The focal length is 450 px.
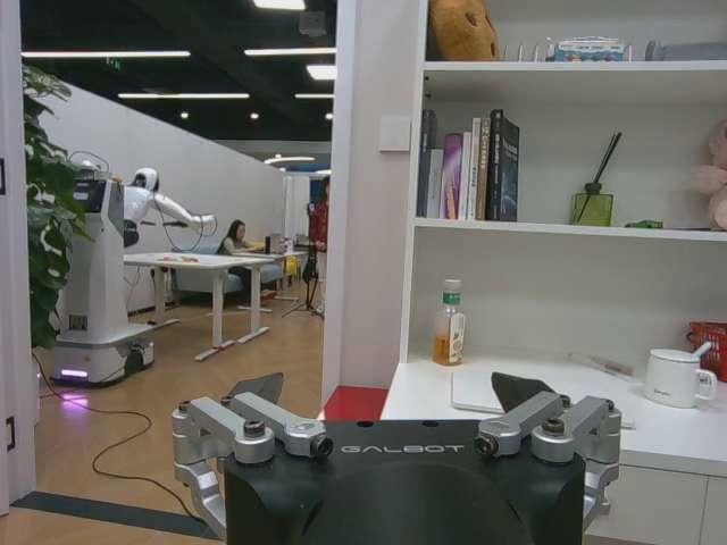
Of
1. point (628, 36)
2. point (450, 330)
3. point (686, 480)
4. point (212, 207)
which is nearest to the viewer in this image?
point (686, 480)

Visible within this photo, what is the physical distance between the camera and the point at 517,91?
1.080 m

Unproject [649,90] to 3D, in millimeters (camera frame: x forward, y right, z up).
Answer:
(1024, 655, 436)

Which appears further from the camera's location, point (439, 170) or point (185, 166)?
point (185, 166)

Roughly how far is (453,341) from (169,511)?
130.6 centimetres

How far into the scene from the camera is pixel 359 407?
3.908 ft

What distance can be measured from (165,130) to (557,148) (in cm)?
486.5

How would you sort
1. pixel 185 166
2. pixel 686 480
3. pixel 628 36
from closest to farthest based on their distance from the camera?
pixel 686 480, pixel 628 36, pixel 185 166

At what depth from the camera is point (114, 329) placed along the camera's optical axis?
2879 mm

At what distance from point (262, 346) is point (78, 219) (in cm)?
195.4

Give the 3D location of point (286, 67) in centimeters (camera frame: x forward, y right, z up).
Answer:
(619.7, -109.7, 294.5)

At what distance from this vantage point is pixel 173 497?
170.9 centimetres

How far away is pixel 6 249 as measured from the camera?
1546 millimetres

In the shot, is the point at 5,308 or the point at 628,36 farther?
the point at 5,308

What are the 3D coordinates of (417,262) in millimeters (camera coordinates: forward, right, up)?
(1263, 146, 45)

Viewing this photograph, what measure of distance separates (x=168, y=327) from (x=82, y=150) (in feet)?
5.960

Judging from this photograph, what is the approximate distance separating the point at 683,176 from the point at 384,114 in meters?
0.792

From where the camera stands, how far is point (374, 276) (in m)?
1.303

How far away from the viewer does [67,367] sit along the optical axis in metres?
2.776

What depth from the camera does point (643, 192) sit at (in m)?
1.150

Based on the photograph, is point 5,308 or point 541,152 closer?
point 541,152

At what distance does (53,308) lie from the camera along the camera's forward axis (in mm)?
1958

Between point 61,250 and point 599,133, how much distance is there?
238.6 cm
